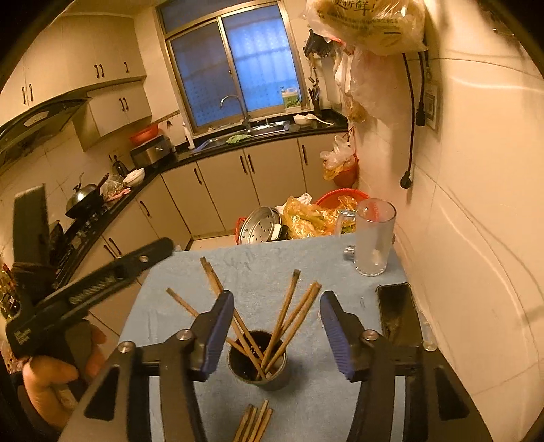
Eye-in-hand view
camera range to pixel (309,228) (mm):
831
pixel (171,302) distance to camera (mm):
470
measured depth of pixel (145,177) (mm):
1298
